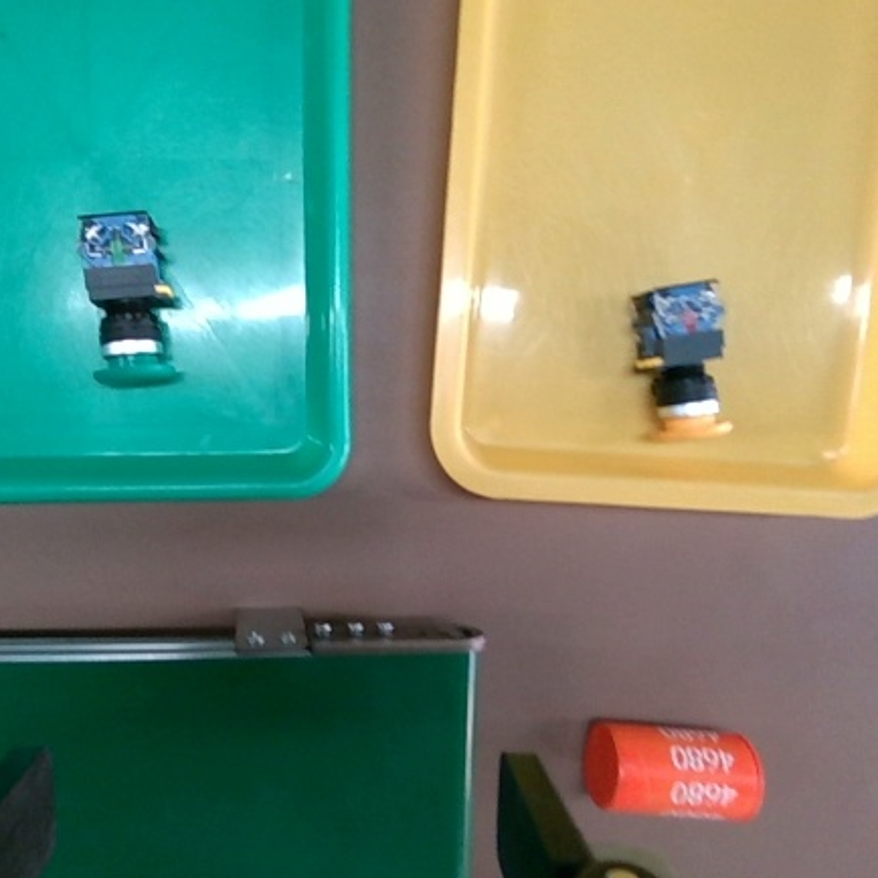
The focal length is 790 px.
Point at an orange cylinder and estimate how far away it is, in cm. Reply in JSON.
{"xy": [656, 769], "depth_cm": 41.0}
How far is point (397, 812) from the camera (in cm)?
36.9
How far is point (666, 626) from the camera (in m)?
0.439
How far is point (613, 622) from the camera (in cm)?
43.7
